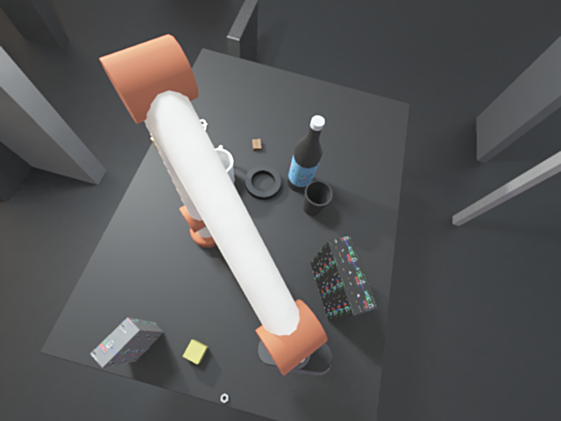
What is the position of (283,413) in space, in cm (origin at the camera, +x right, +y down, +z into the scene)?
(0.7, 49.0, 72.3)

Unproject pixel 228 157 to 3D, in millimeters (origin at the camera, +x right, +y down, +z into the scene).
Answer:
(-154, -157, 886)

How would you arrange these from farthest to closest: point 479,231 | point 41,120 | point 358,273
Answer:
point 479,231 → point 41,120 → point 358,273

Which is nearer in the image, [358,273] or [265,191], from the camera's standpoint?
[358,273]

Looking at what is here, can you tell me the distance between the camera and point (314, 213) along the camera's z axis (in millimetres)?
908

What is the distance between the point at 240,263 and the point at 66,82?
2.393 metres

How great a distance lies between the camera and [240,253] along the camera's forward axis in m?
0.364

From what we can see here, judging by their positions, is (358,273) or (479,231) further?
(479,231)

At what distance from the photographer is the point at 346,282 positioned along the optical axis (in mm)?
646

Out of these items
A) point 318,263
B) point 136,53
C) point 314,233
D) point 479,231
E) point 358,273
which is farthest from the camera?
point 479,231

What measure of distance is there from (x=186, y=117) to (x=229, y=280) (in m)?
0.588

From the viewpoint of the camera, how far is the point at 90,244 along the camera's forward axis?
1638mm

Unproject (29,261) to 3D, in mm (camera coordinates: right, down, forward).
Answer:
(-1320, 270, 1573)

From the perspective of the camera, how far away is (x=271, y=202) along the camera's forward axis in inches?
37.00

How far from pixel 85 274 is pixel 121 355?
303mm

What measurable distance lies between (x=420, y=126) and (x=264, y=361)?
2157 mm

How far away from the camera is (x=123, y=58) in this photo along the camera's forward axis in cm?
29.9

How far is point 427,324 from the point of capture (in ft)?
5.379

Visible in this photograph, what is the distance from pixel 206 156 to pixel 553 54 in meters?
2.235

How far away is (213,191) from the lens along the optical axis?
1.129 ft

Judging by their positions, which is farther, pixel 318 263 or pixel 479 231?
pixel 479 231

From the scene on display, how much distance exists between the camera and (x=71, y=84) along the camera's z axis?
6.705 ft

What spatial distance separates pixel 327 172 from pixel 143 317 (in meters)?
0.691
